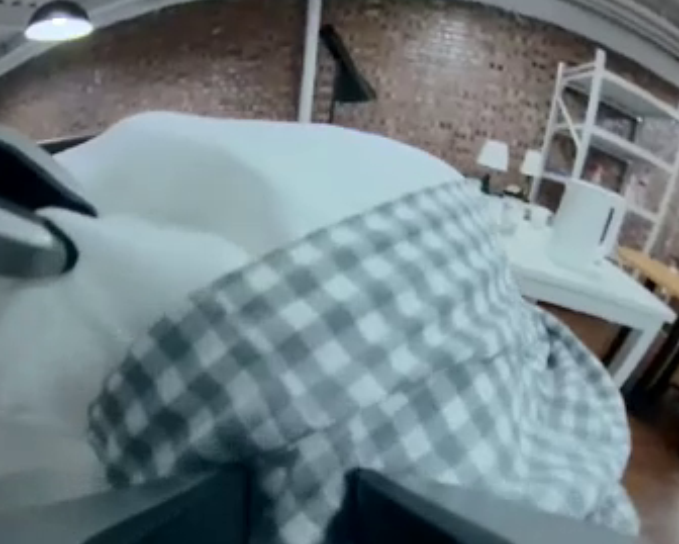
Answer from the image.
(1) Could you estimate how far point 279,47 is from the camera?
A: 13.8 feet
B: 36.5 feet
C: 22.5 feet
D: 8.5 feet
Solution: D
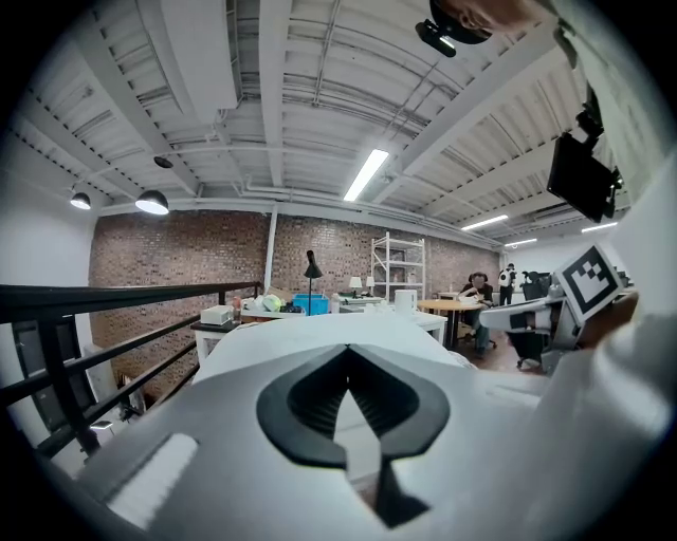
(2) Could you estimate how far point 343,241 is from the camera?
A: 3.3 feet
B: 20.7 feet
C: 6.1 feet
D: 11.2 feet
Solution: D
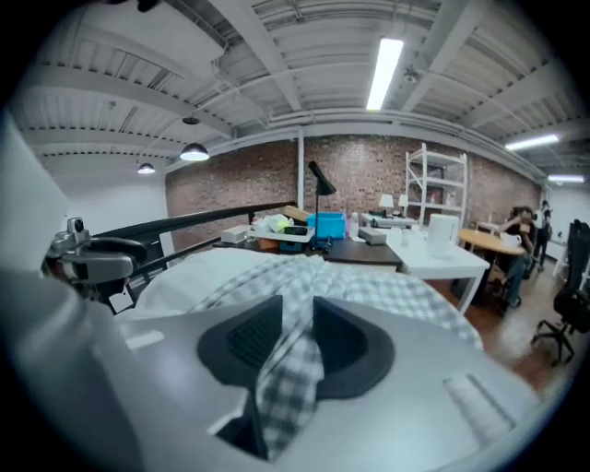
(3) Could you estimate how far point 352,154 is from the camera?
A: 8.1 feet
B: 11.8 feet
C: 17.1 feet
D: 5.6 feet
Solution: A
